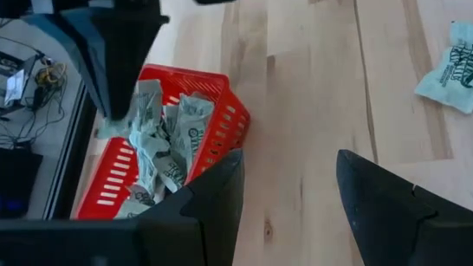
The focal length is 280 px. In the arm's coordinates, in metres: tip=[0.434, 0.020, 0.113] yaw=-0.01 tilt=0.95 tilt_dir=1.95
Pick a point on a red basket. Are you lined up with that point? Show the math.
Red basket: pixel (116, 176)
Where the gripper would land if lowered vertically: (352, 204)
Error right in the picture ~ -0.199 m
Error up in the picture ~ 0.037 m
Picture right, in the arm's axes = (cos(yaw), sin(yaw)) = (cos(-0.01), sin(-0.01)) = (1.000, -0.010)
Picture up, in the arm's axes = (-sin(yaw), cos(yaw)) = (0.010, 1.000)
Move = error right * picture right + error up * picture up = -0.199 * (1.000, -0.010) + 0.037 * (0.010, 1.000) = (-0.199, 0.039) m
Goal = tip + move = (0.434, 0.020) + (-0.199, 0.039) = (0.235, 0.059) m
Length of the move = sqrt((-0.199)**2 + 0.039**2) = 0.203 m
Lined up (within 0.02 m)? 0.203 >= 0.02, so no
